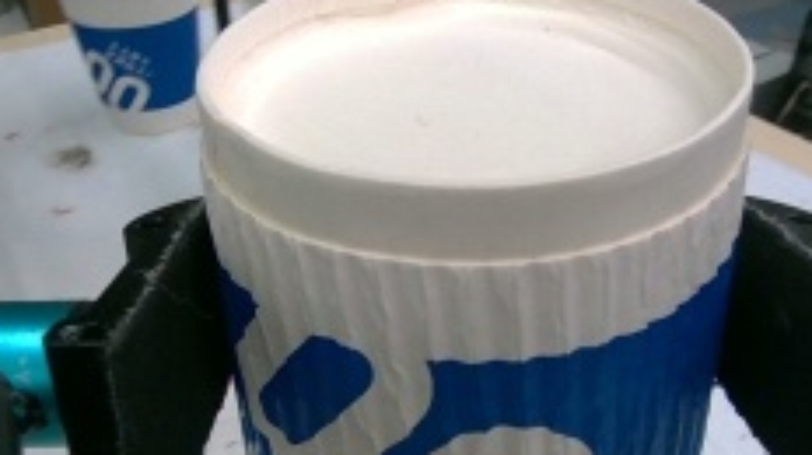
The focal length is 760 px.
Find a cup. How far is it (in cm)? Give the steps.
Location: (474, 110)
Edge pixels: (232, 334), (719, 334)
Apparent span = 719 − 232 = 487 px
Physical span ≈ 5.3 cm
Distance from the camera = focal length × physical span / apparent span = 760 × 5.3 / 487 = 8.3 cm
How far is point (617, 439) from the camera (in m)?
0.079
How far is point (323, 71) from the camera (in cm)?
8.6
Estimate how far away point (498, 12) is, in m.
0.098
